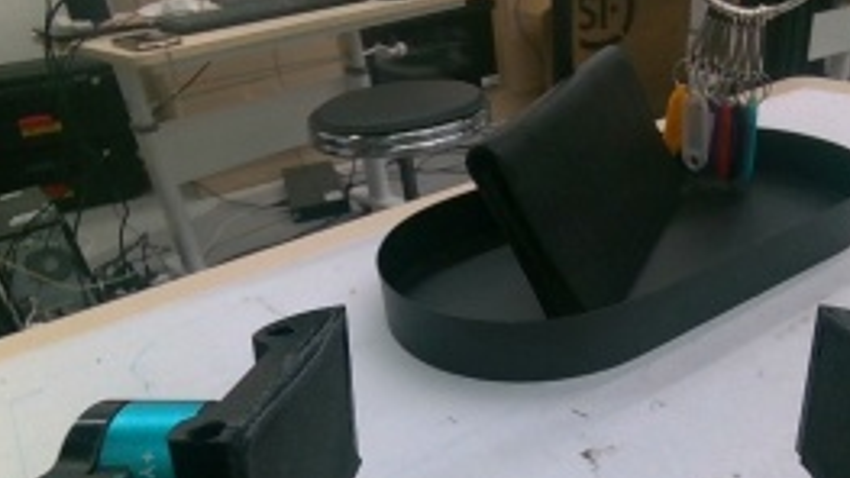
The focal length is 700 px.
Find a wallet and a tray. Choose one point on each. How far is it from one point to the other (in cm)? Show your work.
Wallet: at (583, 176), depth ≈ 33.4 cm
Tray: at (512, 337), depth ≈ 28.1 cm
Offset across the image ≈ 8.4 cm
Depth offset = 33.4 − 28.1 = 5.3 cm
Distance = √(offset across the image² + depth offset²) = √(8.4² + 5.3²) = 9.9 cm
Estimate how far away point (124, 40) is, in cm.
126.4
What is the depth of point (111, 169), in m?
2.223
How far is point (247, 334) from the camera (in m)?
0.350
